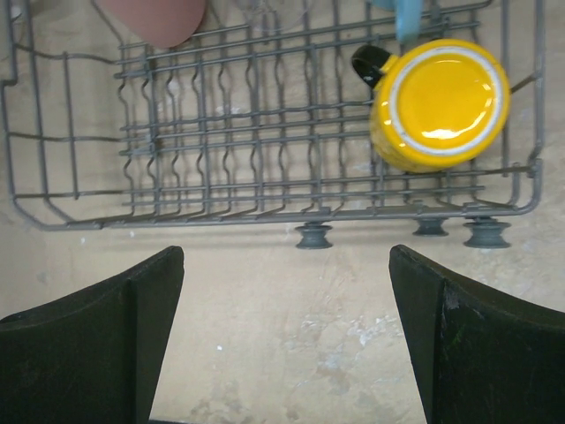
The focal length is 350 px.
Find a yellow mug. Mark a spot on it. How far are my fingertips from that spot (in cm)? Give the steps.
Where the fingertips would meet: pixel (285, 253), depth ≈ 15.0 cm
Yellow mug: pixel (442, 105), depth ≈ 22.4 cm
Forward = object depth - fingertip depth = 22.4 - 15.0 = 7.4 cm
Right of the fingertips ≈ 10.2 cm
Down from the fingertips ≈ -8.8 cm
Straight-line distance = √(forward² + right² + down²) = √(7.4² + 10.2² + (-8.8)²) = 15.4 cm
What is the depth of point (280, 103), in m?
0.344
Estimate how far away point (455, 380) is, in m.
0.092
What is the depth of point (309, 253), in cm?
35.5
